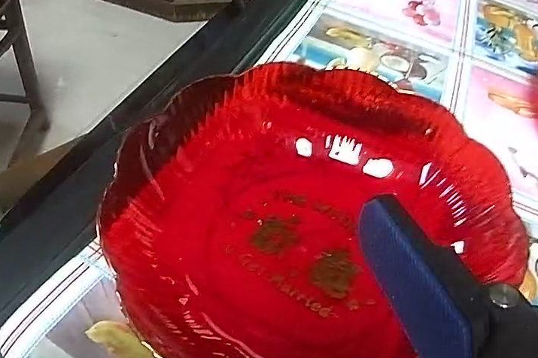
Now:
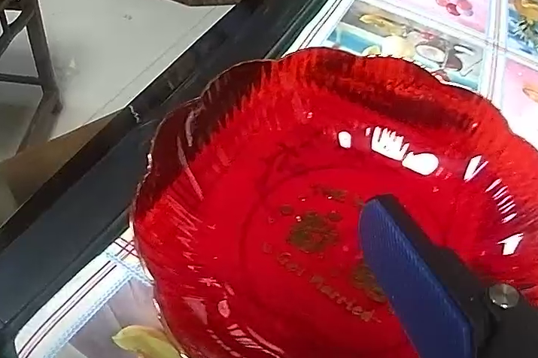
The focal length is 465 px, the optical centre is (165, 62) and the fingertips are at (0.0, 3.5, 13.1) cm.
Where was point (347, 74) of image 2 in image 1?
[307, 86]
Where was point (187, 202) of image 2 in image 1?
[152, 208]
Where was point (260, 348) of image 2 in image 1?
[222, 341]
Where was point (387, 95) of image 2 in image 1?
[346, 105]
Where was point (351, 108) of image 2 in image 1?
[311, 118]
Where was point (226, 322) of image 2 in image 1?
[189, 317]
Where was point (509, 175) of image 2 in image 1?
[464, 178]
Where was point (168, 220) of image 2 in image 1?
[132, 224]
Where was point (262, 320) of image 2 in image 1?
[225, 316]
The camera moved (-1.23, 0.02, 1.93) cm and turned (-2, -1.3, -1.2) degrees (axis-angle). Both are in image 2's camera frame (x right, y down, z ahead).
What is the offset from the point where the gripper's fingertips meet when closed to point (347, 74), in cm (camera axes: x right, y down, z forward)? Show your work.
Same point in image 1: (307, 86)
Lens distortion: too large to triangulate
Depth ~ 27.7 cm
Right of the camera ~ 11.4 cm
Down from the camera ~ 0.8 cm
From the fingertips = (right, down, depth) - fingertips = (11.4, 0.8, 27.7) - (0.0, 3.5, 13.1) = (11.4, -2.7, 14.6) cm
Would the fingertips close on that exact spot? no
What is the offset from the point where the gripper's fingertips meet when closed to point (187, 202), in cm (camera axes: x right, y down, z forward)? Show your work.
Same point in image 1: (152, 208)
Lens distortion: too large to triangulate
Depth ~ 21.7 cm
Right of the camera ~ 1.1 cm
Down from the camera ~ 6.8 cm
From the fingertips = (right, down, depth) - fingertips = (1.1, 6.8, 21.7) - (0.0, 3.5, 13.1) = (1.1, 3.3, 8.6) cm
Would the fingertips close on that exact spot? no
